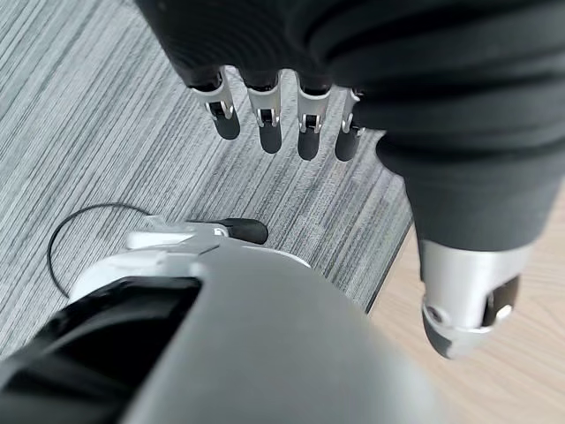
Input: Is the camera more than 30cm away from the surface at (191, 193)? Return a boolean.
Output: true
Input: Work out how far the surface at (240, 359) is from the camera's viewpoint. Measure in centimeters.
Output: 10.8cm from the camera.
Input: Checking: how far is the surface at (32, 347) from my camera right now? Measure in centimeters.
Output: It's roughly 10.8cm from the lens.
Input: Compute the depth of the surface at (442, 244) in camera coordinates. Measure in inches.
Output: Approximately 2.6in.
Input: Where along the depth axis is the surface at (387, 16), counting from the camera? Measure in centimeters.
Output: 4.6cm or so.
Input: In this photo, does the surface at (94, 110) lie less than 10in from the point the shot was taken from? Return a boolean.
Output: false
